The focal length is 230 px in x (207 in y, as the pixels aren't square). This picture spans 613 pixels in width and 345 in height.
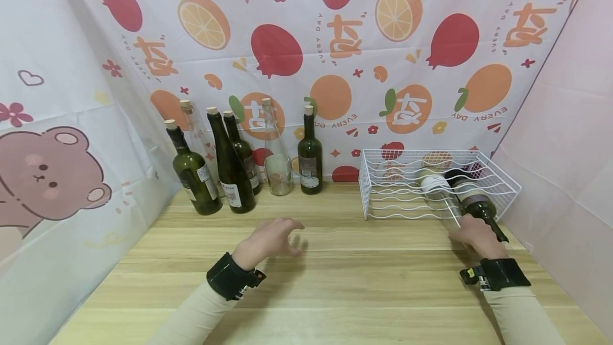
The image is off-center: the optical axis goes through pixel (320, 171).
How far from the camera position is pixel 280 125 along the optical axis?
2.104 ft

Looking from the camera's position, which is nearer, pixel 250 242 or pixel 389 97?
pixel 250 242

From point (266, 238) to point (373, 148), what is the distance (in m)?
0.461

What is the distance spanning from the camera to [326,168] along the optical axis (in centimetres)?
77.1

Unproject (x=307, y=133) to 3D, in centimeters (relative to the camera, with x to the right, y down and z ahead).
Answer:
(-3.6, -11.8, 63.2)

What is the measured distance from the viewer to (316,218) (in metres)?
0.660

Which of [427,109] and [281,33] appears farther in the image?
[427,109]

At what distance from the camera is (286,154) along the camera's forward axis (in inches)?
27.59

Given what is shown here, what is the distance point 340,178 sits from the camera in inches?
31.51

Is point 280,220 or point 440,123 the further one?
point 440,123

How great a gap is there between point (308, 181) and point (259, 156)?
18.5cm

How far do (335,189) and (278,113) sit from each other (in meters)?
0.333

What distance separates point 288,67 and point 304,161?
27.4 centimetres

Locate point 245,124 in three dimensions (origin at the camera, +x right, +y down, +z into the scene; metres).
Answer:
(-0.209, -0.146, 0.627)

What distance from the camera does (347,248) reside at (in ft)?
1.897

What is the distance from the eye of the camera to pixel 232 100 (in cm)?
58.4

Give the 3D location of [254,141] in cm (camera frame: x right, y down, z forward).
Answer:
(-19.4, -9.7, 66.3)

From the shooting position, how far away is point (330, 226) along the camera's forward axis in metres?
0.637

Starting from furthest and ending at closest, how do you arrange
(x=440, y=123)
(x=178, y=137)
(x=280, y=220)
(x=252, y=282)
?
(x=440, y=123), (x=178, y=137), (x=280, y=220), (x=252, y=282)

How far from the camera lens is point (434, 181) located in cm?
68.4

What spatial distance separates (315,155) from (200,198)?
356 mm

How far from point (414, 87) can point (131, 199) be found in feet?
2.513

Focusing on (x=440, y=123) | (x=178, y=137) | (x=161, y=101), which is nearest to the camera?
(x=178, y=137)
